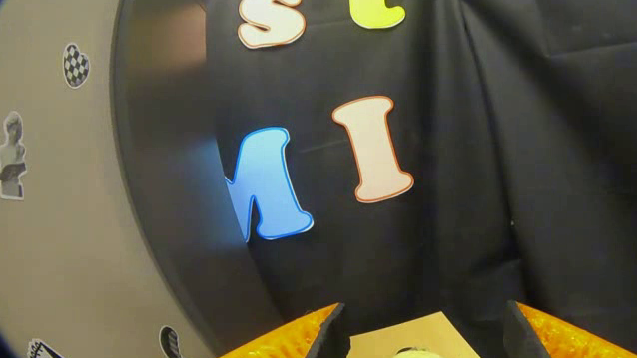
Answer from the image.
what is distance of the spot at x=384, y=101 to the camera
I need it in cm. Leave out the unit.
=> 85
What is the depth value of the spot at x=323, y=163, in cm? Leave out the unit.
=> 85
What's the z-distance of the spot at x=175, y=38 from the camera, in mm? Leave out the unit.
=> 425
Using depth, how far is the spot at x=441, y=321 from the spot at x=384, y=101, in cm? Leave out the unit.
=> 72
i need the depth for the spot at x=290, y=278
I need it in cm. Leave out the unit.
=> 86
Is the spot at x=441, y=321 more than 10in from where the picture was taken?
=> yes
